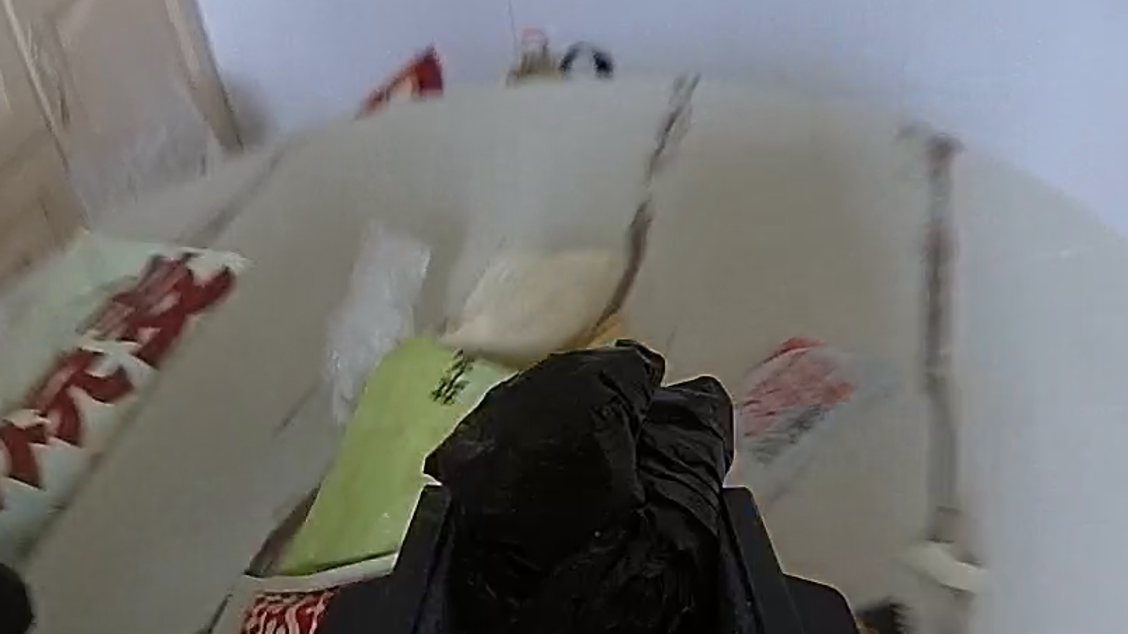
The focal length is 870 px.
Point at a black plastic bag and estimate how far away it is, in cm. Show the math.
Position in the image: (582, 480)
Edge pixels: (454, 540), (717, 554)
Size in the image = sqrt((717 - 454)^2 + (554 - 540)^2) = 263 px
Physical size: about 3.3 cm
Depth = focal length * physical size / size in the image = 870 * 3.3 / 263 = 10.9 cm
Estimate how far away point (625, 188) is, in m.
0.331
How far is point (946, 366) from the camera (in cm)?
23.7
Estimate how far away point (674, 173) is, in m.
0.336
